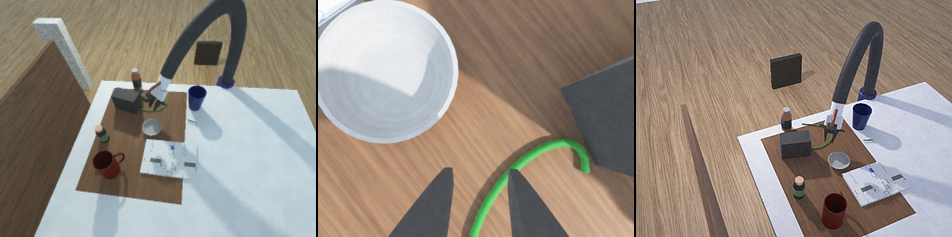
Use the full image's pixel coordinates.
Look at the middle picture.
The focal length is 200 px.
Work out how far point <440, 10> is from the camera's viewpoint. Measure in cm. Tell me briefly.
In camera coordinates, point <440, 10> has a depth of 15 cm.
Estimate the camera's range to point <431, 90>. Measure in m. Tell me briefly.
From where the picture was taken, point <431, 90> is about 0.14 m away.
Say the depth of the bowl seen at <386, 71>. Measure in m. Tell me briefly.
From the lens, the bowl seen at <386, 71> is about 0.14 m away.
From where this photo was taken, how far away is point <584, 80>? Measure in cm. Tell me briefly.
The distance between the lens and point <584, 80> is 12 cm.
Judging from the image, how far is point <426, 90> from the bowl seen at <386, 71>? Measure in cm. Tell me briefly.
Between point <426, 90> and the bowl seen at <386, 71>, the distance is 3 cm.
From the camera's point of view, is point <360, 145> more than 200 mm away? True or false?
False
